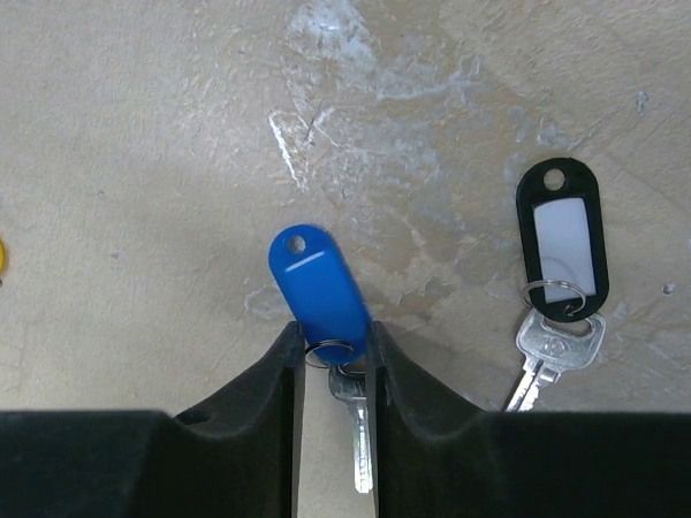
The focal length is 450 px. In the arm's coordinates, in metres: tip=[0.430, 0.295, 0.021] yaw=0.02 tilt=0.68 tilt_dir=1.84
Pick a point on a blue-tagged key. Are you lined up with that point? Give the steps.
Blue-tagged key: at (312, 275)
Spot straight below the gripper: (335, 330)
Offset right in the image ≈ -0.008 m
Offset up in the image ≈ 0.018 m
Image right, in the arm's axes = (cos(yaw), sin(yaw)) = (cos(0.02), sin(0.02)) = (1.000, 0.020)
Image up, in the arm's axes = (-sin(yaw), cos(yaw)) = (-0.020, 1.000)
Move = offset right * image right + offset up * image up = -0.008 * (1.000, 0.020) + 0.018 * (-0.020, 1.000) = (-0.008, 0.018) m
Goal = tip + move = (0.430, 0.295) + (-0.008, 0.018) = (0.422, 0.313) m
Length of the move = sqrt((-0.008)^2 + 0.018^2) = 0.01970 m
Lined up (within 0.02 m)? 0.01970 < 0.02, so yes
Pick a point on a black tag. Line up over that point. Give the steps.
Black tag: at (534, 192)
Spot straight below the gripper: (335, 330)
Offset right in the image ≈ 0.058 m
Offset up in the image ≈ 0.045 m
Image right, in the arm's axes = (cos(yaw), sin(yaw)) = (cos(0.02), sin(0.02)) = (1.000, 0.020)
Image up, in the arm's axes = (-sin(yaw), cos(yaw)) = (-0.020, 1.000)
Move = offset right * image right + offset up * image up = 0.058 * (1.000, 0.020) + 0.045 * (-0.020, 1.000) = (0.057, 0.046) m
Goal = tip + move = (0.430, 0.295) + (0.057, 0.046) = (0.487, 0.341) m
Length of the move = sqrt(0.057^2 + 0.046^2) = 0.073 m
Lined up before moving (within 0.02 m)? 0.073 >= 0.02, so no
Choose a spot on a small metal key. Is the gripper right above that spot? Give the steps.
Small metal key: at (555, 351)
Spot straight below the gripper: (335, 330)
Offset right in the image ≈ 0.070 m
Offset up in the image ≈ -0.004 m
Image right, in the arm's axes = (cos(yaw), sin(yaw)) = (cos(0.02), sin(0.02)) = (1.000, 0.020)
Image up, in the arm's axes = (-sin(yaw), cos(yaw)) = (-0.020, 1.000)
Move = offset right * image right + offset up * image up = 0.070 * (1.000, 0.020) + (-0.004) * (-0.020, 1.000) = (0.070, -0.003) m
Goal = tip + move = (0.430, 0.295) + (0.070, -0.003) = (0.500, 0.292) m
Length of the move = sqrt(0.070^2 + (-0.003)^2) = 0.070 m
Lined up (within 0.02 m)? 0.070 >= 0.02, so no
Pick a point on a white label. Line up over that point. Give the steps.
White label: at (563, 235)
Spot straight below the gripper: (335, 330)
Offset right in the image ≈ 0.067 m
Offset up in the image ≈ 0.034 m
Image right, in the arm's axes = (cos(yaw), sin(yaw)) = (cos(0.02), sin(0.02)) = (1.000, 0.020)
Image up, in the arm's axes = (-sin(yaw), cos(yaw)) = (-0.020, 1.000)
Move = offset right * image right + offset up * image up = 0.067 * (1.000, 0.020) + 0.034 * (-0.020, 1.000) = (0.066, 0.035) m
Goal = tip + move = (0.430, 0.295) + (0.066, 0.035) = (0.496, 0.330) m
Length of the move = sqrt(0.066^2 + 0.035^2) = 0.075 m
Lined up before moving (within 0.02 m)? 0.075 >= 0.02, so no
